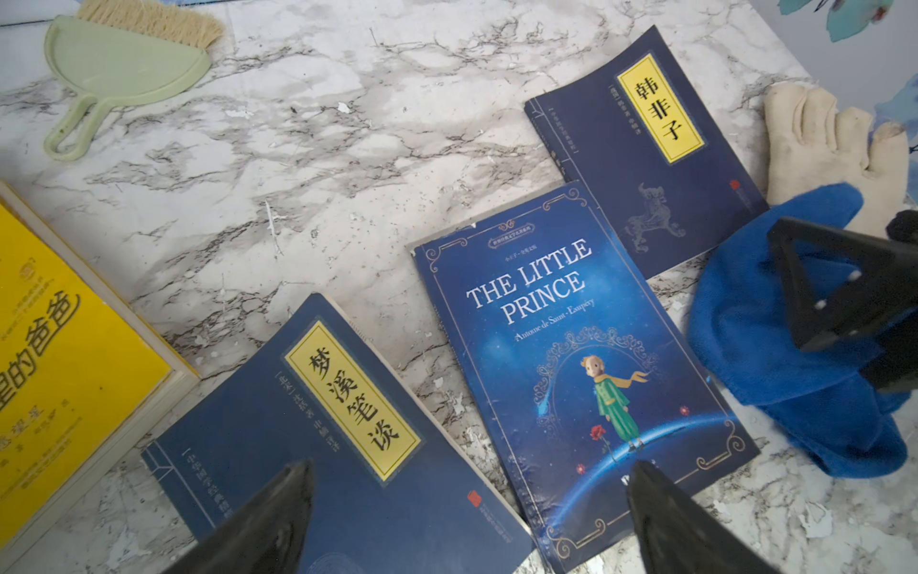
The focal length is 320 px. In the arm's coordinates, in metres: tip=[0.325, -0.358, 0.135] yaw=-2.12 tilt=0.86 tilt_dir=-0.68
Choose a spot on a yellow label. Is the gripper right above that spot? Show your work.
Yellow label: at (354, 402)
Where the gripper would land: (438, 451)
Gap right in the picture ≈ -0.048 m
Gap up in the picture ≈ 0.023 m
Picture right, in the arm's axes = (cos(yaw), sin(yaw)) = (cos(-2.12), sin(-2.12)) = (-0.522, -0.853)
Picture up, in the arm's axes = (-sin(yaw), cos(yaw)) = (0.853, -0.522)
Move = gap right × picture right + gap up × picture up = -0.048 × (-0.522, -0.853) + 0.023 × (0.853, -0.522) = (0.045, 0.029) m
Goal = tip + move = (0.325, -0.358) + (0.045, 0.029) = (0.370, -0.329) m
Distance to move = √(0.045² + 0.029²) = 0.054 m
Lined up (within 0.02 m)? 0.054 ≥ 0.02, so no
